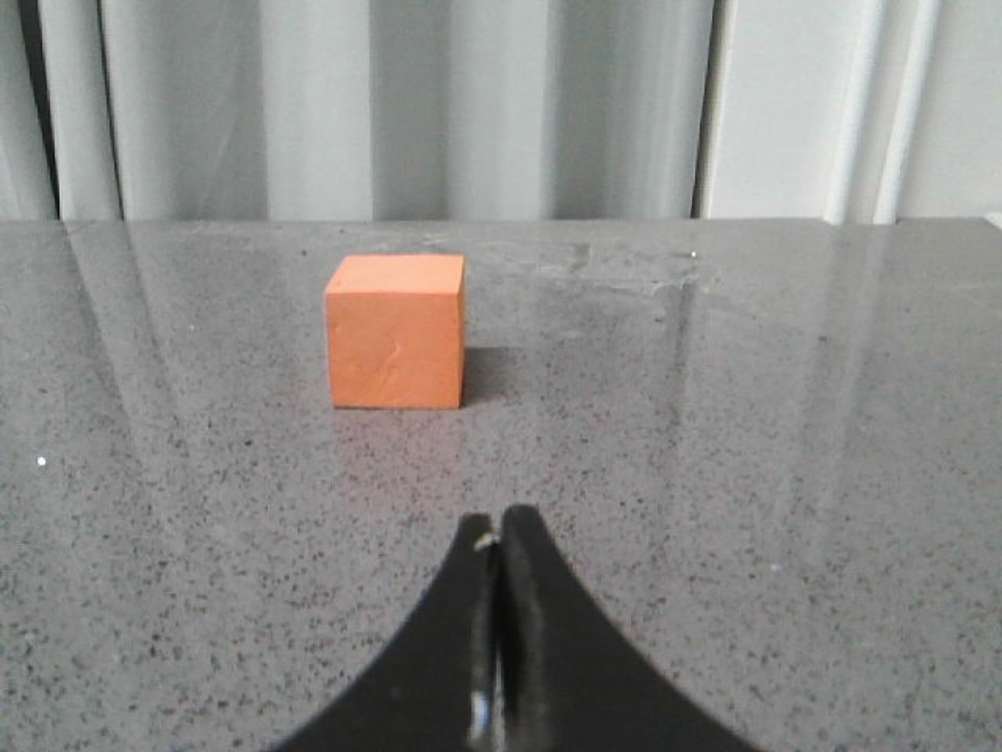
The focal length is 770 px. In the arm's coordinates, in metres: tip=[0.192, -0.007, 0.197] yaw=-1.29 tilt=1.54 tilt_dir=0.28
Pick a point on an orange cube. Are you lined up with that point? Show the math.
Orange cube: at (395, 306)
Where the gripper would land if lowered straight down: below the picture
Error right in the picture ≈ -0.051 m
Error up in the picture ≈ 0.237 m
Picture right, in the arm's axes = (cos(yaw), sin(yaw)) = (cos(-1.29), sin(-1.29)) = (0.277, -0.961)
Picture up, in the arm's axes = (-sin(yaw), cos(yaw)) = (0.961, 0.277)
Move = error right * picture right + error up * picture up = -0.051 * (0.277, -0.961) + 0.237 * (0.961, 0.277) = (0.214, 0.115) m
New position = tip + move = (0.192, -0.007) + (0.214, 0.115) = (0.406, 0.108) m
Length of the move = sqrt(0.214^2 + 0.115^2) = 0.243 m
Lined up (within 0.02 m)? 0.243 >= 0.02, so no
